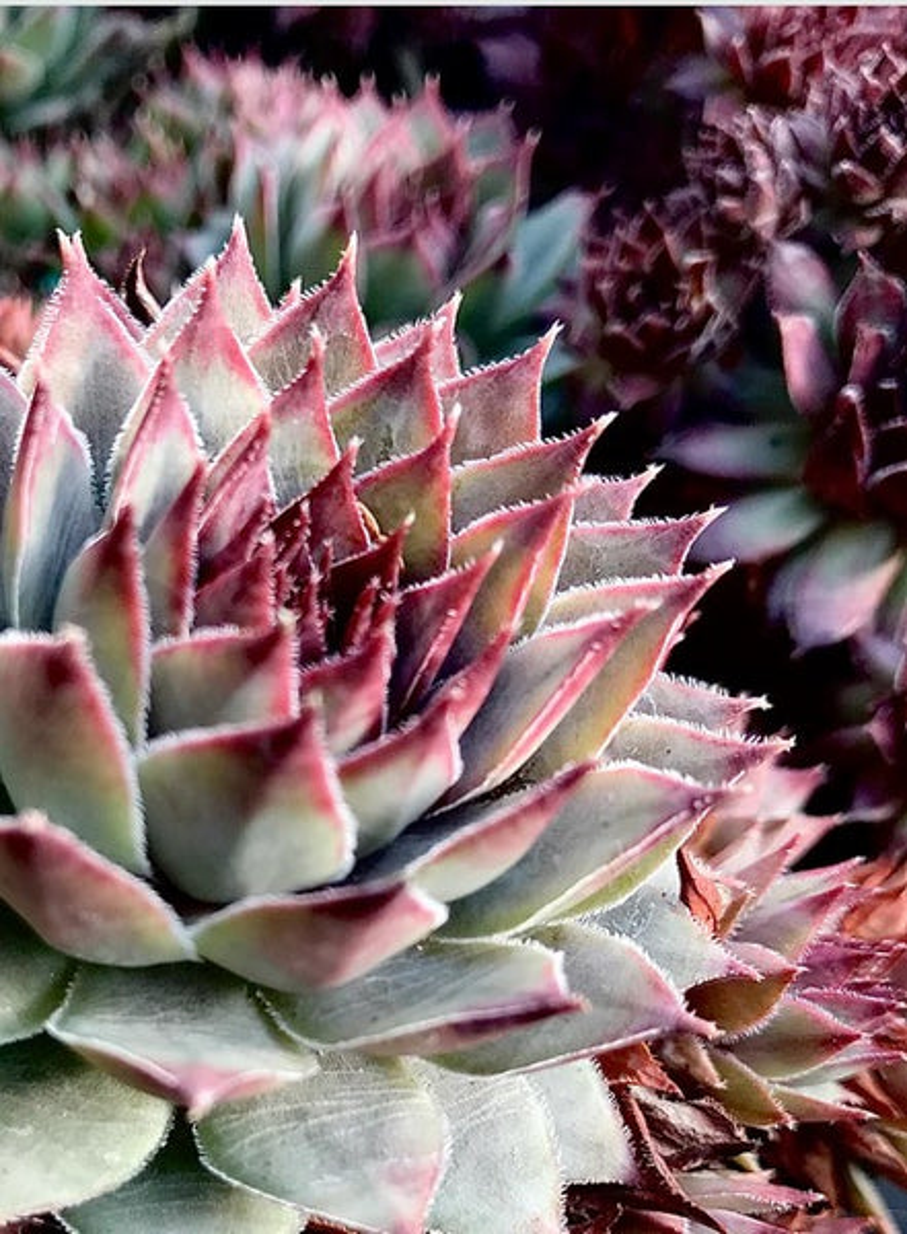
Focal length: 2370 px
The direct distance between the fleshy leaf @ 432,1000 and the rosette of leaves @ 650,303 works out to 7.2 inches.
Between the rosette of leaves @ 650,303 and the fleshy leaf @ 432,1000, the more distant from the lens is the rosette of leaves.
